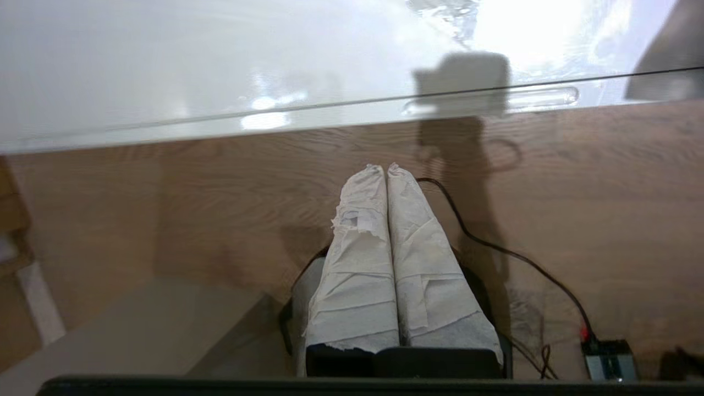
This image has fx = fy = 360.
How much distance separates the camera from the surface at (x=624, y=186)?
75.9 centimetres
Need depth of the surface at (x=186, y=298) from the camera.
127.7 centimetres
If I drew a straight line from the surface at (x=122, y=40) to the surface at (x=298, y=223), how long would it be?
79.5 centimetres
Find out if the surface at (x=220, y=154) is farther than 50 centimetres from the camera
yes
What's the depth of the surface at (x=122, y=40) in this frame?
35.3 centimetres
Give me the depth of the surface at (x=298, y=223).
111.1 centimetres
What's the depth to the surface at (x=75, y=160)?
142.8 centimetres
At what distance from the camera does the surface at (x=44, y=206) appear?
163.3 centimetres
